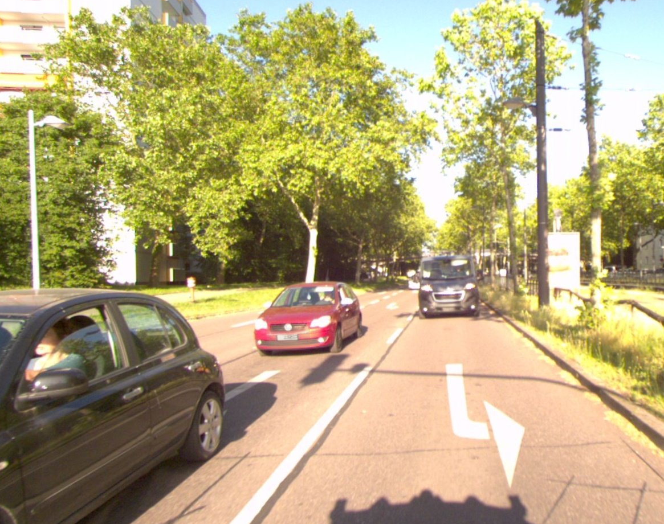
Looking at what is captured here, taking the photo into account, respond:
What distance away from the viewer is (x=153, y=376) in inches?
171

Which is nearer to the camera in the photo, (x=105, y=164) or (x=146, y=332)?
(x=146, y=332)

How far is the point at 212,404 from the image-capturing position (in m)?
4.94

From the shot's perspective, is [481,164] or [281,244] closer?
[481,164]

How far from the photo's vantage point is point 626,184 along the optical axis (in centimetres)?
3661

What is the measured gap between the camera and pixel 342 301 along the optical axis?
40.0 feet

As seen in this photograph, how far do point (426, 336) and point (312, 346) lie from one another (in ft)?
13.4

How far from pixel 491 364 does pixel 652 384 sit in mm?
3478

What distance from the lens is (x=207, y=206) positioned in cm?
3328

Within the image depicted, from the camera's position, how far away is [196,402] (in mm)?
4549

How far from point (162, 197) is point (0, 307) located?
1179 centimetres

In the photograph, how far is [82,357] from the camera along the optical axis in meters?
3.74

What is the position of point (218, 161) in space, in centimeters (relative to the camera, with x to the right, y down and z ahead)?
(-761, -737, 4177)

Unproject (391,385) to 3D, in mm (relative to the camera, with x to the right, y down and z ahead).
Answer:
(967, 1853, 7745)

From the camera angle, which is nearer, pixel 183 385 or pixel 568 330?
pixel 183 385

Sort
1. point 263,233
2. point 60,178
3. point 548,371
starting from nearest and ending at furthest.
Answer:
point 548,371 → point 60,178 → point 263,233

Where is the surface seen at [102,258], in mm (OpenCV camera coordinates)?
(-11953, -120, 32708)

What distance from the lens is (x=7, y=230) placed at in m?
28.4

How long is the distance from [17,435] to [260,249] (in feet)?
175

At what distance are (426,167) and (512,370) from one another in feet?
98.5

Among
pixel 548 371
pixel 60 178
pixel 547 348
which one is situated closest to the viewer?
pixel 548 371

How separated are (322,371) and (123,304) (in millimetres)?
20320

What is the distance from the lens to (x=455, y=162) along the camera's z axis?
102 feet
